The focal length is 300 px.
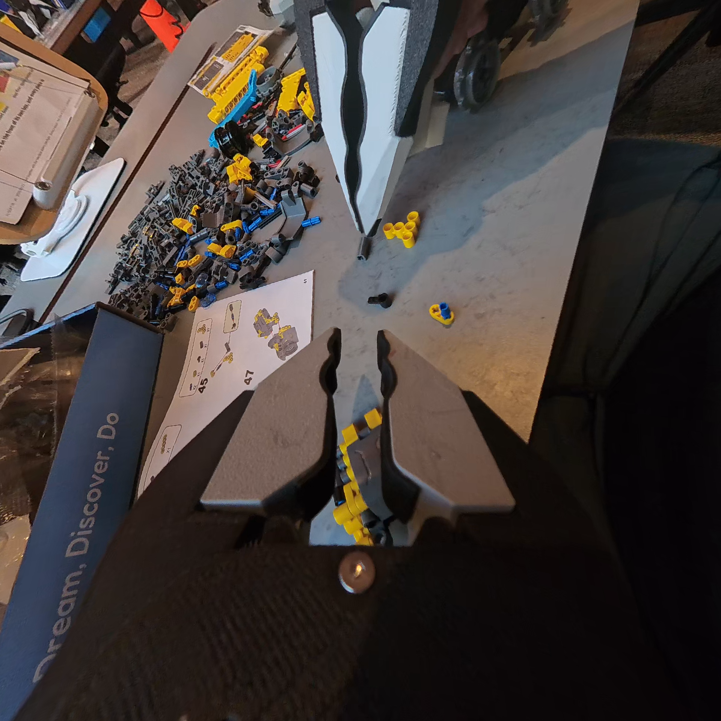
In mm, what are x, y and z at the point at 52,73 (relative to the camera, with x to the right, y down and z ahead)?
(-428, -399, 420)

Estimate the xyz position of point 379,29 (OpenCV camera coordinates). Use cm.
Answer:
(0.8, -13.9, 12.8)

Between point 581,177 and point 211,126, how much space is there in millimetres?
454

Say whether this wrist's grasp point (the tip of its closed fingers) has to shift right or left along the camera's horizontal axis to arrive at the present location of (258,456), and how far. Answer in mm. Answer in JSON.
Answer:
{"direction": "left", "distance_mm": 25}

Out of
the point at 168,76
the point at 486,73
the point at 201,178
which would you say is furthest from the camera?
the point at 168,76

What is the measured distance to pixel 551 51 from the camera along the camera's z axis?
0.21 m

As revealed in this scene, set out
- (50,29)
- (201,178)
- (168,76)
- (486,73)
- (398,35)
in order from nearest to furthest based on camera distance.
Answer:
(398,35), (486,73), (201,178), (168,76), (50,29)

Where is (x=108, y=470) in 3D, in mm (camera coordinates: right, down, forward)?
(-182, 79, 218)

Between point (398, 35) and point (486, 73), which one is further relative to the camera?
point (486, 73)

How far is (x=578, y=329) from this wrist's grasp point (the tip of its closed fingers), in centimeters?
18.0

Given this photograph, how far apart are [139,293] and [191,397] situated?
0.16 meters

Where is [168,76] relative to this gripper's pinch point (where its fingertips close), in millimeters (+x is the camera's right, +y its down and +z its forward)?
(-356, -511, 408)

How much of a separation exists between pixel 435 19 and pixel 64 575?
0.34 m

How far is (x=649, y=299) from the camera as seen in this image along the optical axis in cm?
21.1

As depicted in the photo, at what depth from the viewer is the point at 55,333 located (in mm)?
213

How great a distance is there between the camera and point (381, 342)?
123 mm

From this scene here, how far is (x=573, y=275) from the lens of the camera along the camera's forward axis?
0.23 m

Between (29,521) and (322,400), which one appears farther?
(29,521)

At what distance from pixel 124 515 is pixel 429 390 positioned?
0.25 metres

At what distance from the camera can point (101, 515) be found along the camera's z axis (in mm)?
207

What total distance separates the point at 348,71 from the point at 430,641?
0.21 m

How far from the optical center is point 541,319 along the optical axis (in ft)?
0.52

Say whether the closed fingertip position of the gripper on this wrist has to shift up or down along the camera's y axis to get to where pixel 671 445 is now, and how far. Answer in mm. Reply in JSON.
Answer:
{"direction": "down", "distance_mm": 55}

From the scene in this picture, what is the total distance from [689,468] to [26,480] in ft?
1.21

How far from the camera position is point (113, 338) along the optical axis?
0.792 ft

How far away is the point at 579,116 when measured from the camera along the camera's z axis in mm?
188

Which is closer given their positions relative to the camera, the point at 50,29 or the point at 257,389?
the point at 257,389
